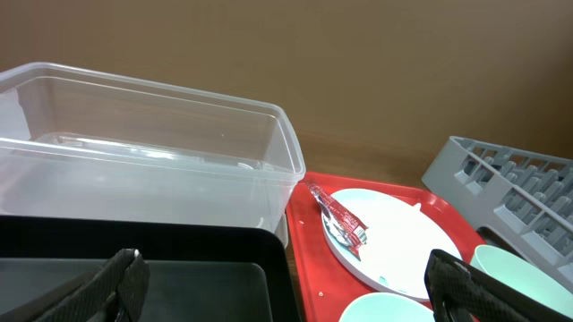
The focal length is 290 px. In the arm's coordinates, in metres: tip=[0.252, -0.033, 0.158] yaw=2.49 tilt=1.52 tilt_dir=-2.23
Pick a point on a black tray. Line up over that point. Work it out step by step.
Black tray: pixel (219, 281)
Where the gripper would land: below the picture
Error right in the picture: about -0.021 m
Error up in the picture: about 0.118 m
Picture right, in the arm's axes = (cos(yaw), sin(yaw)) = (cos(2.49), sin(2.49)) = (-0.795, 0.606)
Picture up, in the arm's axes = (-sin(yaw), cos(yaw)) = (-0.606, -0.795)
Move = error right * picture right + error up * picture up = -0.021 * (-0.795, 0.606) + 0.118 * (-0.606, -0.795) = (-0.055, -0.107) m
Goal = tip + move = (0.252, -0.033) + (-0.055, -0.107) = (0.197, -0.140) m
Length of the move = sqrt((-0.055)^2 + (-0.107)^2) = 0.120 m
Lined up before the move (within 0.02 m)? 0.120 >= 0.02, so no
